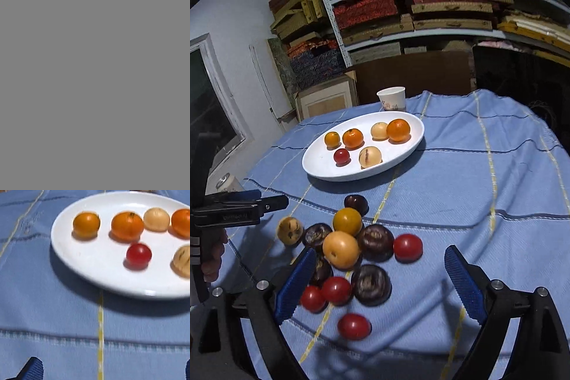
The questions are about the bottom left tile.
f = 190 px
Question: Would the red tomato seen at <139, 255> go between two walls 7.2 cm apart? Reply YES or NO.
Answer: YES.

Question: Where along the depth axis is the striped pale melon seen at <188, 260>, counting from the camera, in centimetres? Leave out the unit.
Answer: 21.0

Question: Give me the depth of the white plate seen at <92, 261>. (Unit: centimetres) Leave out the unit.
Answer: 23.7

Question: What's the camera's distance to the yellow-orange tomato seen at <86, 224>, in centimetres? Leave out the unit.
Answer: 24.3

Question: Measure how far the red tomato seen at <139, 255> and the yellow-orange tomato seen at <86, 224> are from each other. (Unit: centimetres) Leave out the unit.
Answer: 8.9

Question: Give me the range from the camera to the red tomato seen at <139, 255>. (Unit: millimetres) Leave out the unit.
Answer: 216

